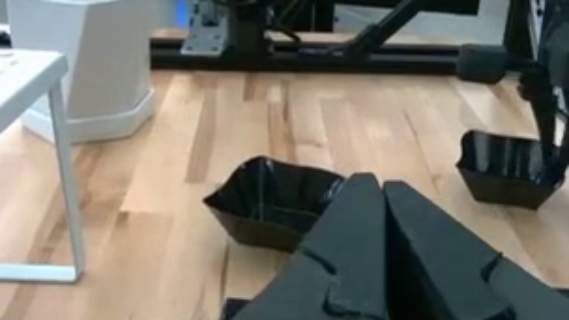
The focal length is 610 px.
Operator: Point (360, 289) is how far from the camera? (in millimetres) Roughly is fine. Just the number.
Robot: 68
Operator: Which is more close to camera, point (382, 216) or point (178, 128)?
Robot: point (382, 216)
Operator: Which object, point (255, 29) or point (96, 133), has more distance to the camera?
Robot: point (255, 29)
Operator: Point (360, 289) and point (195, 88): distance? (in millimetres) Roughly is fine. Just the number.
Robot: 698
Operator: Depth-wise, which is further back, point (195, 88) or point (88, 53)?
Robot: point (195, 88)
